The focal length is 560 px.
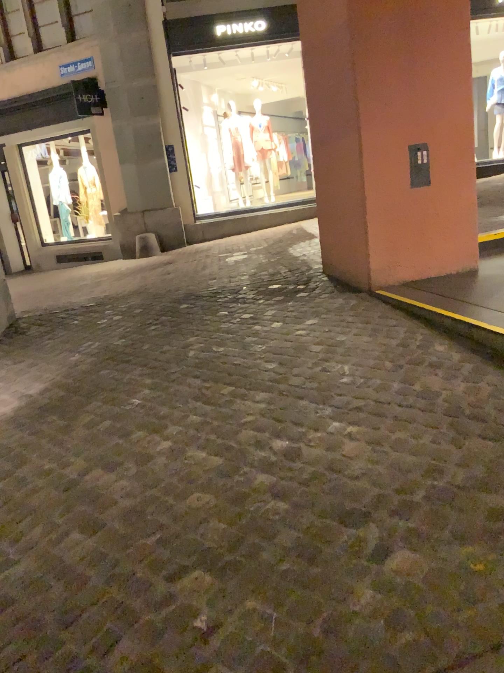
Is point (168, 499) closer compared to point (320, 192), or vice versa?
point (168, 499)

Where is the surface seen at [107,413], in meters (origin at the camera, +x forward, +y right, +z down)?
(3.15, -0.81, 0.47)

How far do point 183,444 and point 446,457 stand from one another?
118 cm

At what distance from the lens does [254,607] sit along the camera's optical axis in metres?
1.64

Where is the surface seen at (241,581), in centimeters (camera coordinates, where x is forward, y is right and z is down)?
(175, -3, 79)

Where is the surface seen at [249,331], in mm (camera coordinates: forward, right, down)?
(3934, -10, 15)

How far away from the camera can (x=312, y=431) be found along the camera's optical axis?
2.51 metres

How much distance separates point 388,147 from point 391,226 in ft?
1.86

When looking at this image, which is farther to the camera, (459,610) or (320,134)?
(320,134)

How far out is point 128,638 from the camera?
1.62 meters

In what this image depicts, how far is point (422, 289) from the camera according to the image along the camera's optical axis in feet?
13.1

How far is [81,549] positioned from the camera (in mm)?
2064

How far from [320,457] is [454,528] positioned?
0.65m

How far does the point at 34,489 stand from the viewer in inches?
99.9

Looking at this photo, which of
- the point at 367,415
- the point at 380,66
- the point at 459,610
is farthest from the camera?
the point at 380,66

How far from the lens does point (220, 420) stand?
2785mm

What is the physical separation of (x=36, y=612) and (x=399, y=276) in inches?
132

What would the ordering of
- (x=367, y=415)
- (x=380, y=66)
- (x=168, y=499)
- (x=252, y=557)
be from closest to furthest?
(x=252, y=557) → (x=168, y=499) → (x=367, y=415) → (x=380, y=66)

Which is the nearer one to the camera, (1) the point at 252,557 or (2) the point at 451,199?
(1) the point at 252,557

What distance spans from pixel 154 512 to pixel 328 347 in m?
1.58

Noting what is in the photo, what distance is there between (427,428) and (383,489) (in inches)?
16.7

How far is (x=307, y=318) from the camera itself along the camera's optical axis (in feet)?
13.0

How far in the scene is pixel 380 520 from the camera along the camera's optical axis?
1.88 metres
